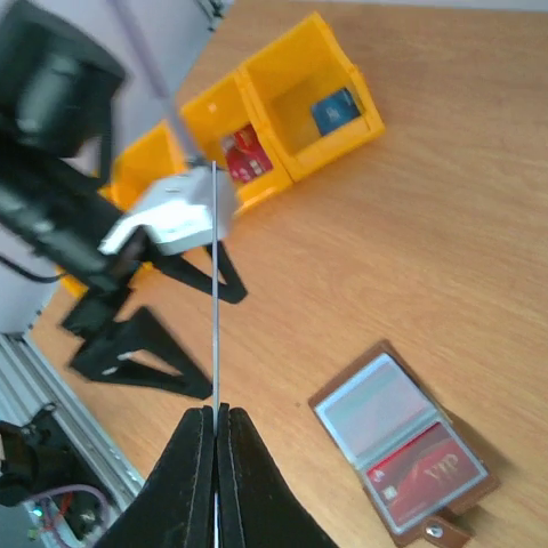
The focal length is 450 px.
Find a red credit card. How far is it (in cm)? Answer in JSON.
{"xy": [433, 468], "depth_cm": 38.7}
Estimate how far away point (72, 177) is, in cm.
28.1
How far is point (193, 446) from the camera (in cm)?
7.3
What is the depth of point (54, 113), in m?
0.240
